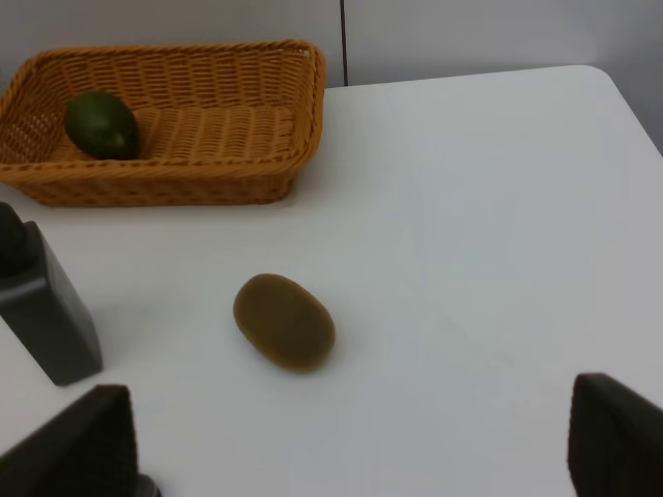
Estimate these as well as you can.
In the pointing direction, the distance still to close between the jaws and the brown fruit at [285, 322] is 27.6 cm.
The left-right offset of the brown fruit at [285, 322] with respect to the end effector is 3.3 cm left.
